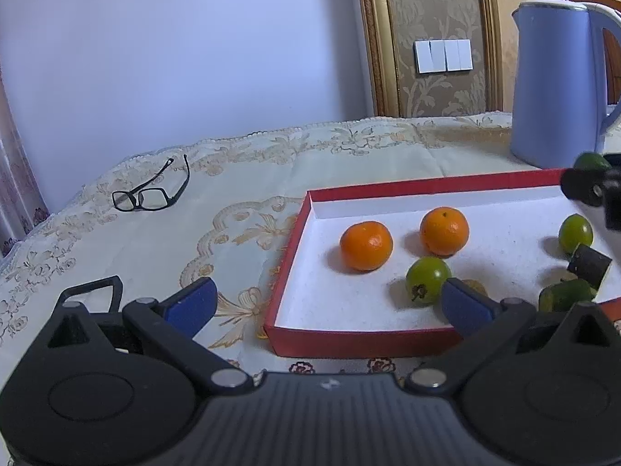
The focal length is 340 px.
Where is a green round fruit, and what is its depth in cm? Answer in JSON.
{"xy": [426, 276], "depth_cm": 22.4}
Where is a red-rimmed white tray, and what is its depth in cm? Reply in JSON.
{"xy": [325, 309], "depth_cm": 25.0}
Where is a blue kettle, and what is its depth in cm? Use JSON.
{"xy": [561, 119], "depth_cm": 35.8}
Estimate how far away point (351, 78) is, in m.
0.937
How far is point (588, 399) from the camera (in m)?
0.040
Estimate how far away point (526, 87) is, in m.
0.389
